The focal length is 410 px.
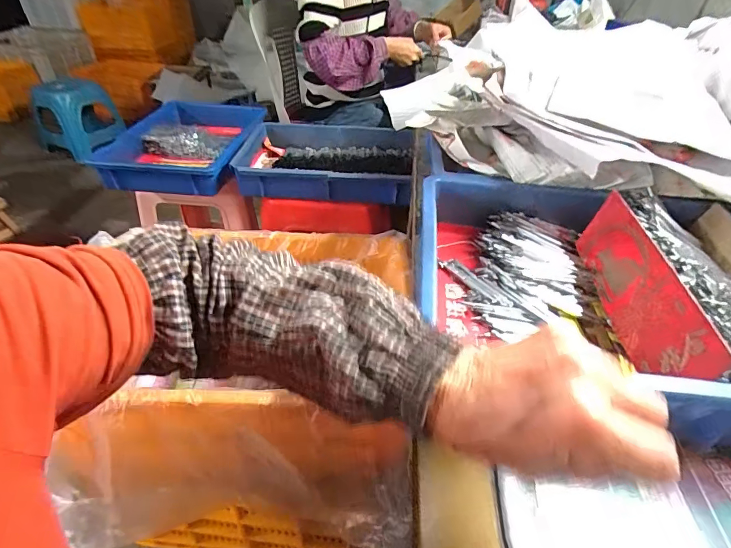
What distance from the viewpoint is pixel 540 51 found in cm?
57.3

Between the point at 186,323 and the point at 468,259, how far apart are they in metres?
0.339

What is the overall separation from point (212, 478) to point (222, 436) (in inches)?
3.36

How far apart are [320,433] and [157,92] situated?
97.75 inches

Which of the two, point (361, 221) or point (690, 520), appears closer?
point (690, 520)

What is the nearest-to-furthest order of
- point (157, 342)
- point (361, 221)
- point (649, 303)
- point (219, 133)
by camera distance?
point (157, 342), point (649, 303), point (361, 221), point (219, 133)

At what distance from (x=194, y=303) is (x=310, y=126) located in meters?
0.866

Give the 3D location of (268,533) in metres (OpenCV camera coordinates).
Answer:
(-0.171, 0.459, 0.726)

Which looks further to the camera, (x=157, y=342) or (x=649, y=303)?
(x=649, y=303)

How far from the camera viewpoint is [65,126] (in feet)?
6.711

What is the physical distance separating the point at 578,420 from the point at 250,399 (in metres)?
0.383

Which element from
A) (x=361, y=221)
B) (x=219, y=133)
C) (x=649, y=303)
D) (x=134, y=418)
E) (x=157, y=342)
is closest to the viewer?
(x=157, y=342)

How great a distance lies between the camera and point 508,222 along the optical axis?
1.617 ft

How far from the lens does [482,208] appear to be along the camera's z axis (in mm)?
505

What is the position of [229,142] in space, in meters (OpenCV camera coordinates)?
(-0.366, -0.355, 1.107)

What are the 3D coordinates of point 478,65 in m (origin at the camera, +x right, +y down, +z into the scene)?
(0.136, -0.253, 0.497)

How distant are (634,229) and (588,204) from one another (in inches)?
3.16

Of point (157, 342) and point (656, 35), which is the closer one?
point (157, 342)

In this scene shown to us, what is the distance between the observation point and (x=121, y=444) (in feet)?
1.639

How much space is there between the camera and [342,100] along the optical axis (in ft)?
4.030

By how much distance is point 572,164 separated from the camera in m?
0.462

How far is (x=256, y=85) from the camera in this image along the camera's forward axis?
2.365 m

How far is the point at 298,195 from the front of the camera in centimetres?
90.4
